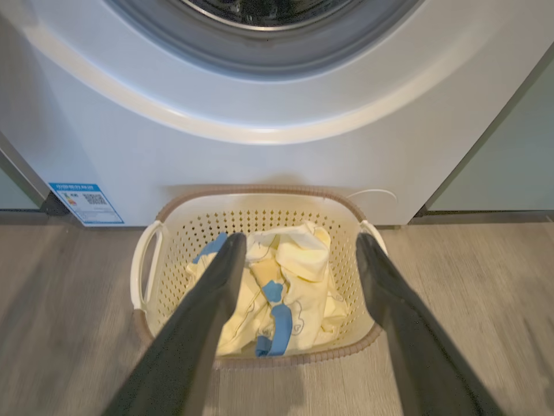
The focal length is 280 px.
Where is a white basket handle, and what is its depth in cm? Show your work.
Position in the image: (156, 230)
Edge pixels: (134, 307), (154, 222)
Apparent span = √((154 − 134)² + (307 − 222)²) = 87 px
True span ≈ 10.3 cm
Distance from the camera = focal length × true span / apparent span = 280 × 10.3 / 87 = 33.1 cm
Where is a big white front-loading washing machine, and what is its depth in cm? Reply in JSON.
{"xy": [171, 96], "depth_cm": 30.8}
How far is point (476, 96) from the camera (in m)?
0.32
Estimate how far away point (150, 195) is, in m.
0.42
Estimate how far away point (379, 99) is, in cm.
32.8
